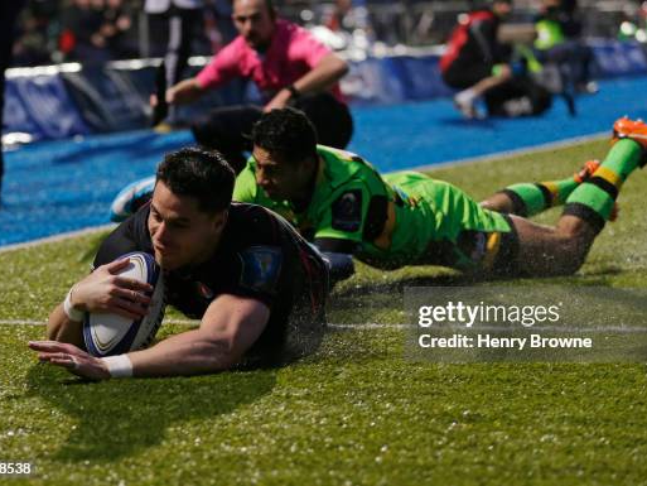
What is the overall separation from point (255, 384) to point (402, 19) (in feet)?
76.1

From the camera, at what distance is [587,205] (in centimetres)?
744

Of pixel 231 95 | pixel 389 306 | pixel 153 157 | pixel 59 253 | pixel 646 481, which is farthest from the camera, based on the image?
pixel 231 95

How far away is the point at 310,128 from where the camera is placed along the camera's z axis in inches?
243

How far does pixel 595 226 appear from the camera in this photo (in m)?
7.41

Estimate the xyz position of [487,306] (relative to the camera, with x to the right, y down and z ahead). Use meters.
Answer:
(0.77, 0.30, 6.39)

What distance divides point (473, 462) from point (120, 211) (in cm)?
408

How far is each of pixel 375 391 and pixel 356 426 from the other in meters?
0.46

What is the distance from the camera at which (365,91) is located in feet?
65.2

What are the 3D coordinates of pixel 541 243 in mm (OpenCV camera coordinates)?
(1153, 0, 7198)

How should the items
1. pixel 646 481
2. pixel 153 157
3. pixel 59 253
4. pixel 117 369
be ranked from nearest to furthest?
1. pixel 646 481
2. pixel 117 369
3. pixel 59 253
4. pixel 153 157

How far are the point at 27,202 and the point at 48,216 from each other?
78 centimetres

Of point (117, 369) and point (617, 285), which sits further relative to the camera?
point (617, 285)

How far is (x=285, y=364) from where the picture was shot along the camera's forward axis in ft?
17.4

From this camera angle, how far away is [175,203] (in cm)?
493

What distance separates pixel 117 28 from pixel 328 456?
17651 mm

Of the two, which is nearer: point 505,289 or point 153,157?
point 505,289

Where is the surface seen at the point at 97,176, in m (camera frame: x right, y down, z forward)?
(-2.11, -0.62, 12.77)

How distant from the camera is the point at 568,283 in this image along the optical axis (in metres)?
7.03

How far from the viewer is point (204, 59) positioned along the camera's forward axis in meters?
17.6

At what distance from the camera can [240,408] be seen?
4674 millimetres

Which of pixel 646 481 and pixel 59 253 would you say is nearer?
pixel 646 481

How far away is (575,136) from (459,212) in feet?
28.1
